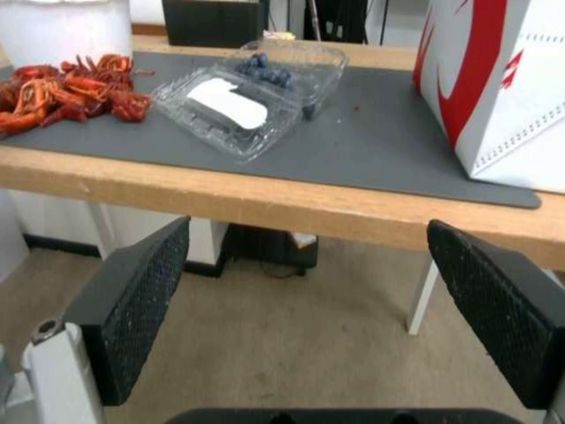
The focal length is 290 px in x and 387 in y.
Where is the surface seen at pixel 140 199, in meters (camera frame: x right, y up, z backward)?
(-0.134, 0.010, -0.268)

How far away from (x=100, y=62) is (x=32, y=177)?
25.6 cm

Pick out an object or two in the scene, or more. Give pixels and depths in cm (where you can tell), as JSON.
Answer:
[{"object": "red-and-white takeout bag", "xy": [507, 88], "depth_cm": 23.1}, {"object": "takeout container", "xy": [294, 69]}]

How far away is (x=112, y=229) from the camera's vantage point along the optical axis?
1.260 m

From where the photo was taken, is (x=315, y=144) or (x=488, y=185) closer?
(x=488, y=185)

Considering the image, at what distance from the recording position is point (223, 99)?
35.0cm

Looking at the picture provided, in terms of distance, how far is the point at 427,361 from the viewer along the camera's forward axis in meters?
1.023

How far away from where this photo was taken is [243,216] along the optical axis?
0.836ft

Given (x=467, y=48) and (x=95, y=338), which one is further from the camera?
(x=467, y=48)

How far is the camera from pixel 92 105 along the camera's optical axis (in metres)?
0.359

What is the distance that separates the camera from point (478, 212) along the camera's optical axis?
237 millimetres

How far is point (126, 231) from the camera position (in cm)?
125.5

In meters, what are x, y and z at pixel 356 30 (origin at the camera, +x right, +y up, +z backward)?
(0.507, 0.946, -1.945)

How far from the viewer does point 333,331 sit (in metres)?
1.098

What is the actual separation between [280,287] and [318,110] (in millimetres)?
918

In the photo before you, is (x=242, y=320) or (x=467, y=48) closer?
(x=467, y=48)

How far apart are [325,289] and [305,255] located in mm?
139

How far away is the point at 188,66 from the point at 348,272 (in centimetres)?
98.8
